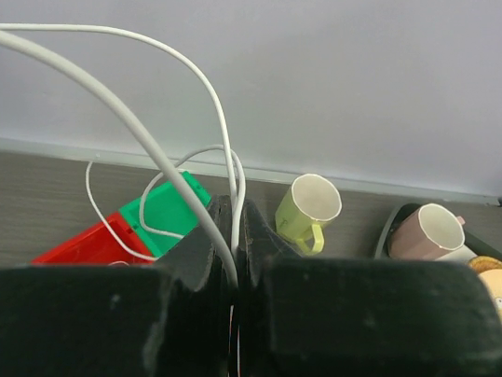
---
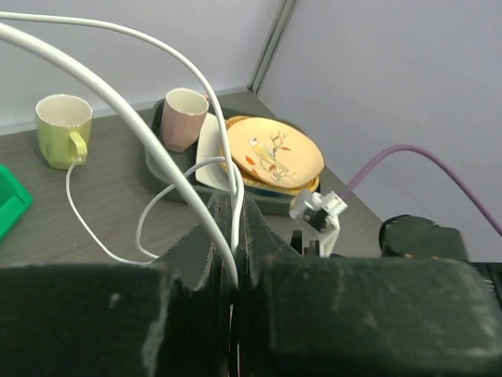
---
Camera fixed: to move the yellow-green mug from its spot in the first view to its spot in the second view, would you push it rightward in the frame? no
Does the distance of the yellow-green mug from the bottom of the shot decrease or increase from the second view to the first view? decrease
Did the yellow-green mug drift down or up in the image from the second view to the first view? down
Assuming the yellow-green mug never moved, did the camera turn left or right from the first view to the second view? right
